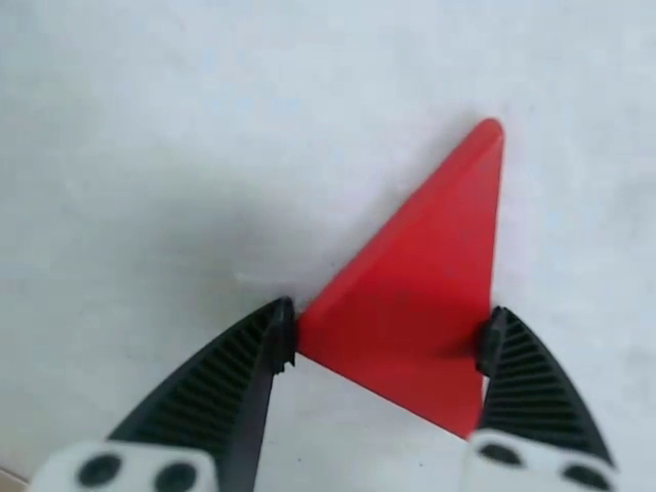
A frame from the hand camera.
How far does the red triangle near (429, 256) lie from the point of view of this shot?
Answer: Depth: 11.2 cm.
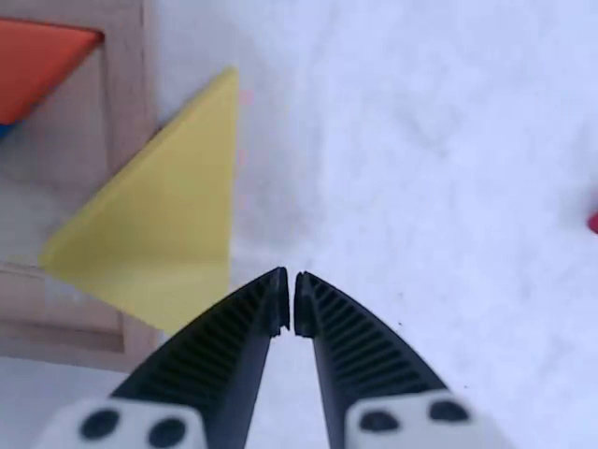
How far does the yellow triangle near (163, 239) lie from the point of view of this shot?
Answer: Depth: 13.8 cm.
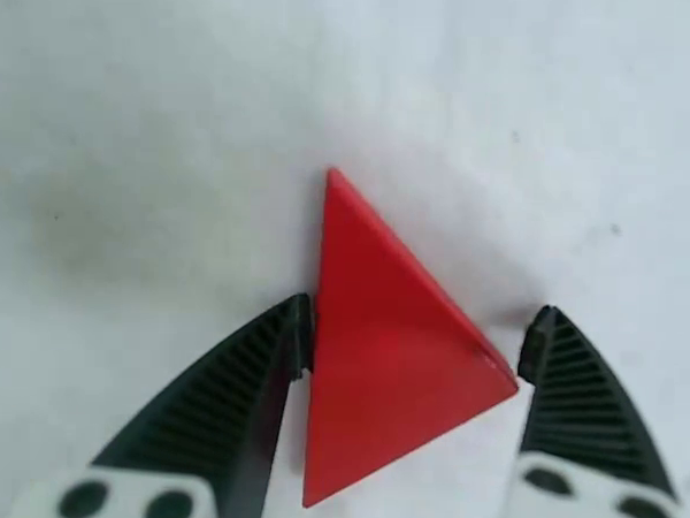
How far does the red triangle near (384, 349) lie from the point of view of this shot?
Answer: Depth: 12.2 cm.
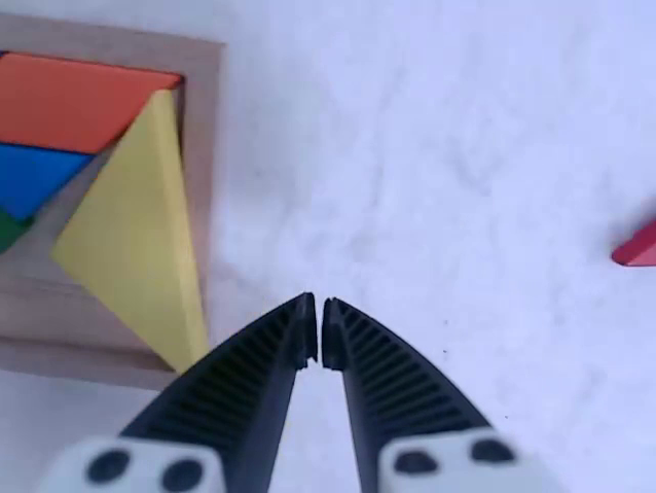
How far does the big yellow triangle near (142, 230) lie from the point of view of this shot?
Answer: Depth: 15.6 cm.
